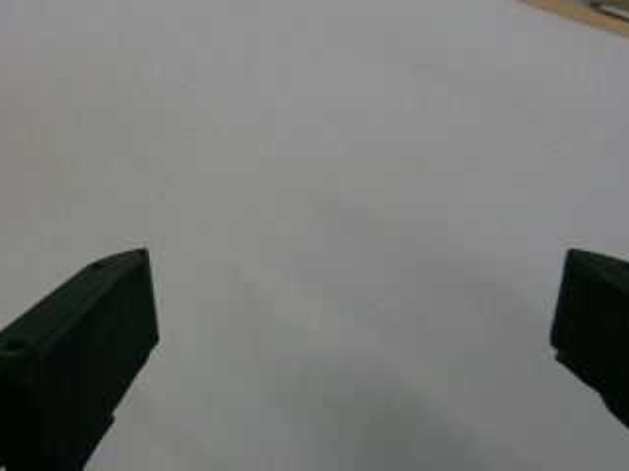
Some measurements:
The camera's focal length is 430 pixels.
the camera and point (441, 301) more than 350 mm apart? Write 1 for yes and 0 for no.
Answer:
0
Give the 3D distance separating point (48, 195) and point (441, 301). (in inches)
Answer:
6.4 in
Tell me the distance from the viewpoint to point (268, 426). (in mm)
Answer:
124 mm
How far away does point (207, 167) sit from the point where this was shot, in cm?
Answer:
19.2 cm
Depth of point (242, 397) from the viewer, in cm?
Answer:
12.9 cm
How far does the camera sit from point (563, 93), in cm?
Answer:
25.3 cm
